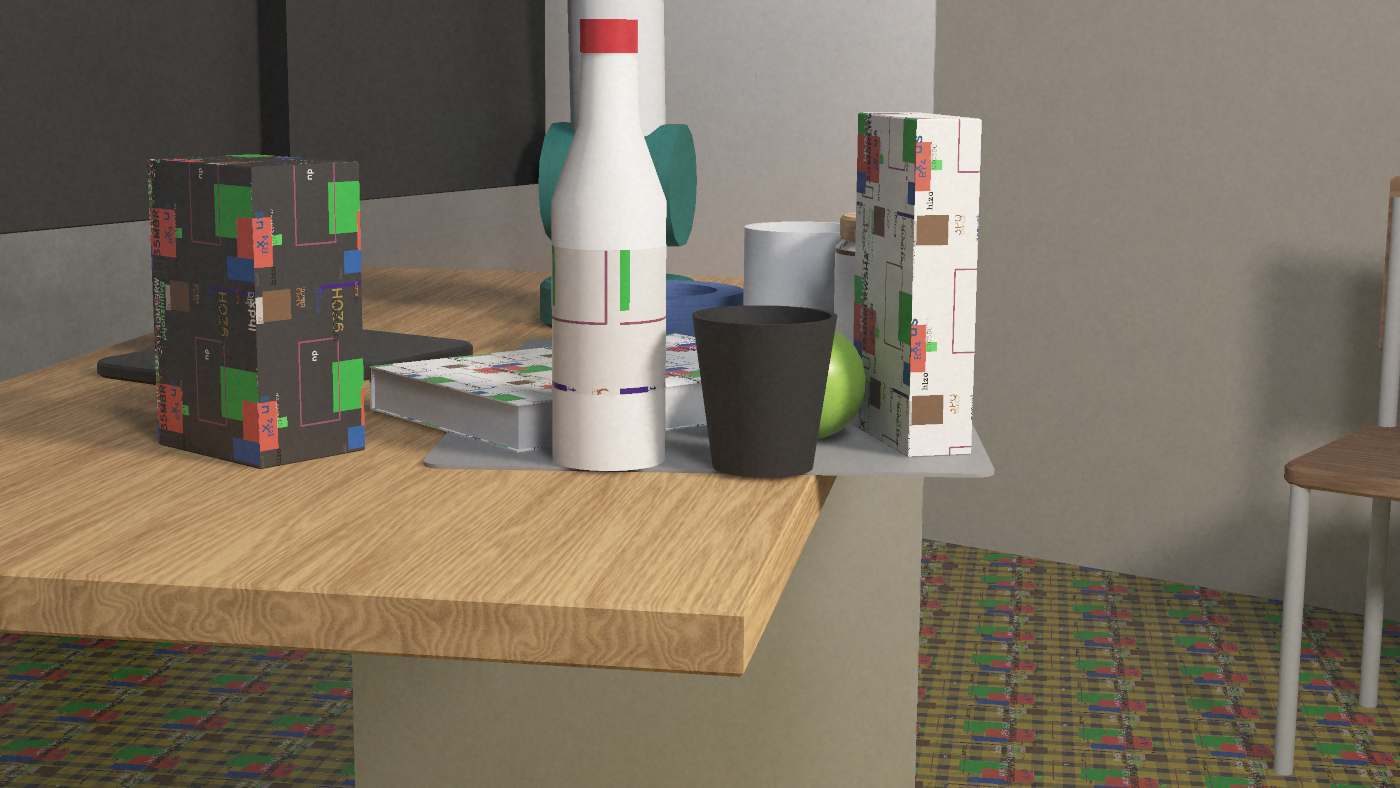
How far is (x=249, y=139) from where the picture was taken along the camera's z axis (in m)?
1.323

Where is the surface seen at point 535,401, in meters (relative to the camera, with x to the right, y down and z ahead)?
(-0.090, 0.004, 1.092)

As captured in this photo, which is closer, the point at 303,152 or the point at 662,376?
the point at 662,376

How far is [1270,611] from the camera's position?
3.775 m

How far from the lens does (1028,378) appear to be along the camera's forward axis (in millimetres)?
4105

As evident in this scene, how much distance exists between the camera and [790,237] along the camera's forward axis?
1.273m

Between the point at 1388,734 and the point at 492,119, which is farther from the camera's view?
the point at 1388,734

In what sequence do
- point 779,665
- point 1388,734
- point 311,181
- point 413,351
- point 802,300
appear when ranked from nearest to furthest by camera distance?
point 311,181
point 802,300
point 413,351
point 779,665
point 1388,734

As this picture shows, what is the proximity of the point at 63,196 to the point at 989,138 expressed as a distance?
3071 mm

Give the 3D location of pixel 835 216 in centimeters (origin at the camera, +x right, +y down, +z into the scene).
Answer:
(12.8, -16.7, 189.3)

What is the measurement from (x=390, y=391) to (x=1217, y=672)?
2501 millimetres

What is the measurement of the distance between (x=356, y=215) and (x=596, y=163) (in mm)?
144

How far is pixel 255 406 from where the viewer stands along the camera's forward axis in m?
1.046

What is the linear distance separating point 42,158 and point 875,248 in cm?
49.2

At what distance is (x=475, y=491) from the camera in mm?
1004

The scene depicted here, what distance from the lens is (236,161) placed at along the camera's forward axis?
3.503 feet

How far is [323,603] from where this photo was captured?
82.6 centimetres
